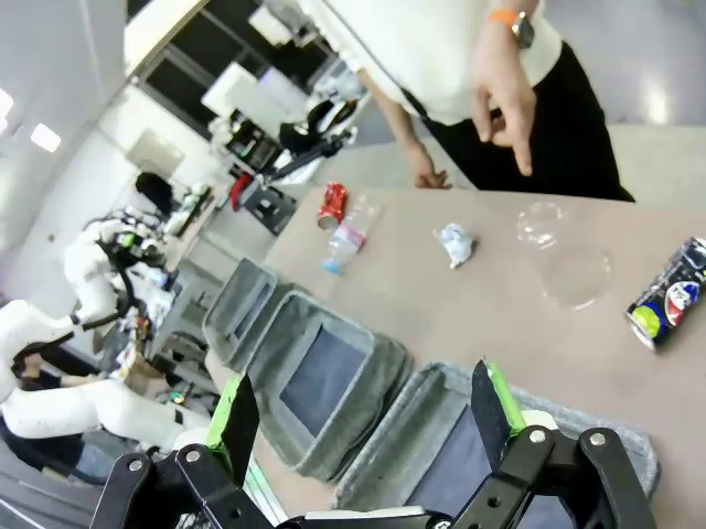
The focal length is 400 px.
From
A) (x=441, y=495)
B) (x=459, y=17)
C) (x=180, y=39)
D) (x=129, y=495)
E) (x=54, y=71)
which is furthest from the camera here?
(x=180, y=39)

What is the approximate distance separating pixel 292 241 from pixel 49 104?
9.819 ft

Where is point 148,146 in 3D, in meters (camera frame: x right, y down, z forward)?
(-2.433, -1.528, 4.270)

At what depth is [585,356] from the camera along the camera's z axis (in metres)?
0.37

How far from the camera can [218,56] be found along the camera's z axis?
4.34 meters

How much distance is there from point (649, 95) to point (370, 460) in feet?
5.70

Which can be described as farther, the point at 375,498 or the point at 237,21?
the point at 237,21

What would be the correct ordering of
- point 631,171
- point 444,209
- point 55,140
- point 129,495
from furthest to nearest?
point 55,140
point 631,171
point 444,209
point 129,495

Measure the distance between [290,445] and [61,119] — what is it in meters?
3.81

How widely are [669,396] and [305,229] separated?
1019 millimetres

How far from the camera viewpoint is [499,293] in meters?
0.51

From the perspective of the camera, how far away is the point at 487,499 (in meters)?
0.07

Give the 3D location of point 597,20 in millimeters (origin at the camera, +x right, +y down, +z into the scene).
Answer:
(1385, -1423, 1635)

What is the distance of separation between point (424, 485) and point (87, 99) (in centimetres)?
436.7

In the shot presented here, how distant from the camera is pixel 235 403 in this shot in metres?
0.12

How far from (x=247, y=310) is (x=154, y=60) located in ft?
14.82

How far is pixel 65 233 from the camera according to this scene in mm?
3998

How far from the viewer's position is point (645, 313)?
30.8 centimetres

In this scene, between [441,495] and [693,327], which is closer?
[693,327]

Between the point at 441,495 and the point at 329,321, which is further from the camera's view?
the point at 329,321

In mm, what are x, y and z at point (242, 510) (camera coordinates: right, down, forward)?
(-23, 51, 73)

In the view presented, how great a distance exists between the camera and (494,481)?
0.248 feet

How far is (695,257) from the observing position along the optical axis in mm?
281
